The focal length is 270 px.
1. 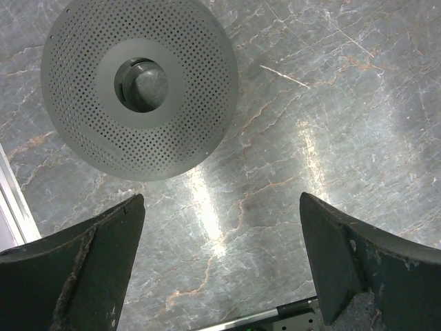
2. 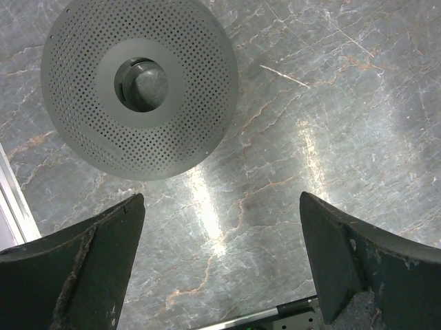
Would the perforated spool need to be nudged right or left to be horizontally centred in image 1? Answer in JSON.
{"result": "right"}
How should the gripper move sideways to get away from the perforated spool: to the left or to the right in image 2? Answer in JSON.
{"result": "right"}
